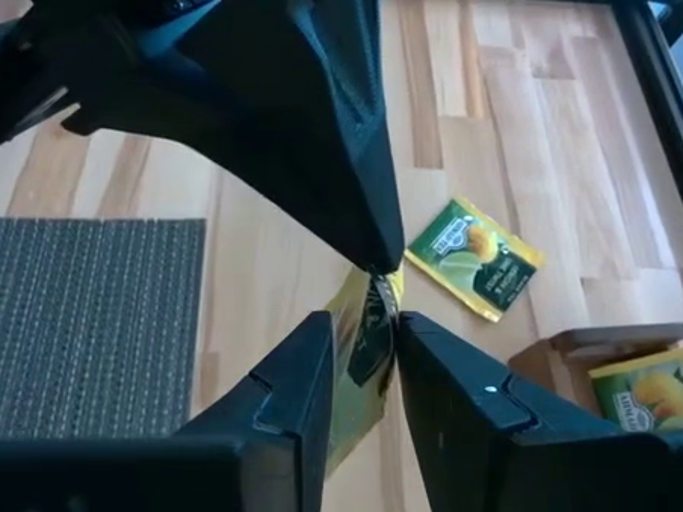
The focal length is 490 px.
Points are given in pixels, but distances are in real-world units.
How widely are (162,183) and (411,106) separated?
204 millimetres

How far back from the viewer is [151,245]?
0.324 m

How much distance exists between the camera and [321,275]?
0.326m

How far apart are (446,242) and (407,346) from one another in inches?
9.97

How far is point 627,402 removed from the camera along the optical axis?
0.912ft

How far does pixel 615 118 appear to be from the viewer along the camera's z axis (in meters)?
0.414

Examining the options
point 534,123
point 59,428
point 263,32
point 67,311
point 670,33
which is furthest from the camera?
point 670,33

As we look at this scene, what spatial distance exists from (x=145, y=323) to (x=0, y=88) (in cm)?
19.7

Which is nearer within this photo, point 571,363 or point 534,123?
point 571,363

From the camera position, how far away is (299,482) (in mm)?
58

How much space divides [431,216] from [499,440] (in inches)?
11.88

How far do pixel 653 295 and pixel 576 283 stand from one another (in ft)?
0.178

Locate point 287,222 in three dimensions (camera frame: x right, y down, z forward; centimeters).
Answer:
(-3.7, -2.3, 34.1)

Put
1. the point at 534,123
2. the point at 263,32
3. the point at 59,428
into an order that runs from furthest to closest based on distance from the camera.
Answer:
1. the point at 534,123
2. the point at 59,428
3. the point at 263,32

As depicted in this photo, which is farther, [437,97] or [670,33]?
[670,33]

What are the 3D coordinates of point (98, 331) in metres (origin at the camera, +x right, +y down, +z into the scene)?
(-0.148, 0.046, 0.296)

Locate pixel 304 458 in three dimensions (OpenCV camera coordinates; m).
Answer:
(-0.005, 0.025, 0.062)

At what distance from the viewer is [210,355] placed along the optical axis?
296mm

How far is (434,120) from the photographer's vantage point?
395 mm

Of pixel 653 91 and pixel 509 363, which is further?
pixel 653 91

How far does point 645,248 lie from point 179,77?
0.364m

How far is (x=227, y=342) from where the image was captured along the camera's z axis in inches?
11.85

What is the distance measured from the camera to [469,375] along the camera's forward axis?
2.97 inches
